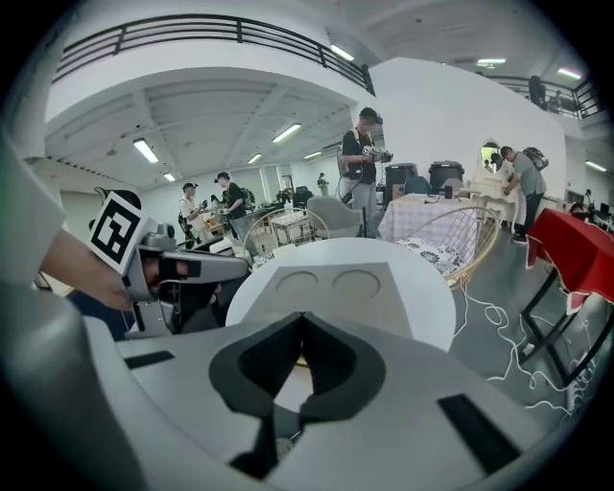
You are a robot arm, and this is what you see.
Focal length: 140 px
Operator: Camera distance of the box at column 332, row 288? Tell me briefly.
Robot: 0.24 metres, roughly.
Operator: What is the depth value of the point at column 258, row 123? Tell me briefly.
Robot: Somewhere near 2.67 metres.
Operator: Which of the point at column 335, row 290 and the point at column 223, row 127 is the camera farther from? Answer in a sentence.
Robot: The point at column 223, row 127 is the farther one.
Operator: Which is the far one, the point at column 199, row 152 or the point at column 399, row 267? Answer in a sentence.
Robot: That would be the point at column 199, row 152.
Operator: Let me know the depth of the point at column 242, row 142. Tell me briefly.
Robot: Somewhere near 3.37 metres.
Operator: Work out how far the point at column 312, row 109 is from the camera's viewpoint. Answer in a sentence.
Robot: The point at column 312, row 109 sits about 2.53 metres away.
